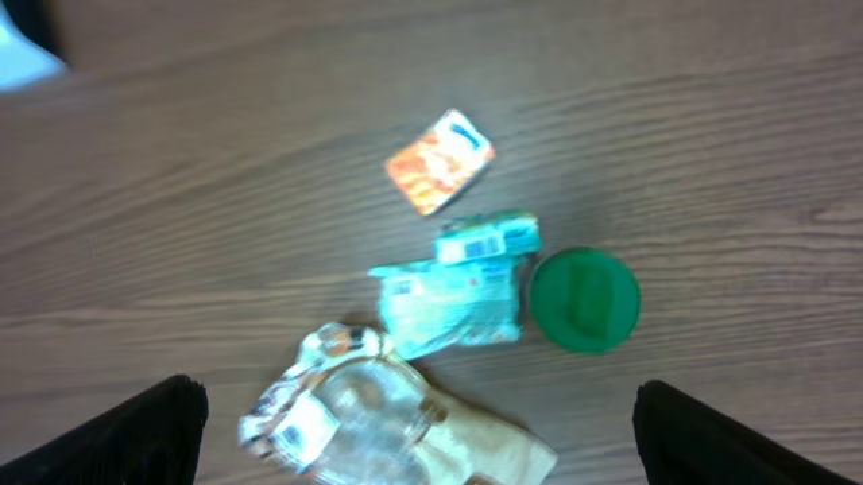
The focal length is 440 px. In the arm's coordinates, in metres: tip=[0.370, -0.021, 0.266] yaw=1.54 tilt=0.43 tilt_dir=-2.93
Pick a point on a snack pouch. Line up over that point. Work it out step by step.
Snack pouch: pixel (448, 305)
Going straight down, the gripper lands at: (463, 283)
Offset right in the picture: about -0.011 m
Offset up in the picture: about -0.017 m
Picture right, in the arm's axes = (cos(yaw), sin(yaw)) = (cos(1.54), sin(1.54)) = (0.031, 1.000)
Picture up, in the arm's axes = (-sin(yaw), cos(yaw)) = (-1.000, 0.031)
Move = offset right * picture right + offset up * picture up = -0.011 * (0.031, 1.000) + (-0.017) * (-1.000, 0.031) = (0.017, -0.012) m
New position = tip + move = (0.370, -0.021) + (0.017, -0.012) = (0.387, -0.033) m
Length of the move = sqrt(0.017^2 + (-0.012)^2) = 0.021 m
Lined up before moving (within 0.02 m)? 0.021 >= 0.02, so no
